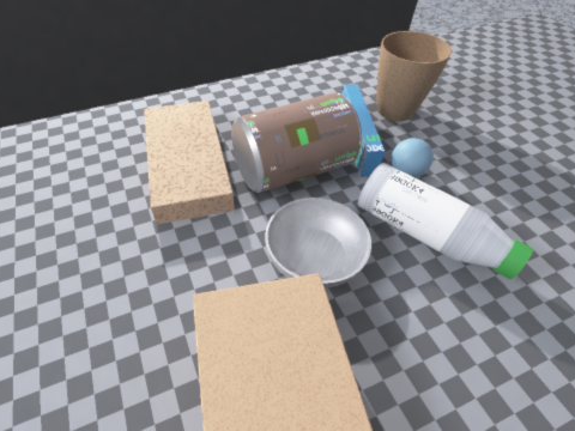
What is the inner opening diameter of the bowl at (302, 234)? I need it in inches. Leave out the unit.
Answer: 3.3
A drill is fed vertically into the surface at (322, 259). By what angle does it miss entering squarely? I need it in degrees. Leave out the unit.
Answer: 0
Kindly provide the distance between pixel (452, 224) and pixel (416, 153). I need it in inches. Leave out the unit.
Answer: 3.6
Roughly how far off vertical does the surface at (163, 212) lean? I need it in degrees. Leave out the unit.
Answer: 0
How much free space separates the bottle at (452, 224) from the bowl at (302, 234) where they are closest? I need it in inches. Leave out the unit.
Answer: 0.7
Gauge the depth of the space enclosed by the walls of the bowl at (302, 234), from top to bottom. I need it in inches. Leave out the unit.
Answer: 0.9
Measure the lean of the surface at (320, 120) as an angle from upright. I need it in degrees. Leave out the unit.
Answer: 64
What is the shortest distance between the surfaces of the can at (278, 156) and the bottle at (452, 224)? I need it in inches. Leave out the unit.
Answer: 1.1
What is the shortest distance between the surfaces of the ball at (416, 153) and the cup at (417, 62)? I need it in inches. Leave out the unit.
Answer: 2.5
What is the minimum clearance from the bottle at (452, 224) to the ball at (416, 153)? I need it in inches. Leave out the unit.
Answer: 0.8
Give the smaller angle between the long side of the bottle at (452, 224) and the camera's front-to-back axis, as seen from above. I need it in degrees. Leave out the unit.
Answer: 56
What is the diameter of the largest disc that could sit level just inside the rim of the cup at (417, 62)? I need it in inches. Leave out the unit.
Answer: 2.8
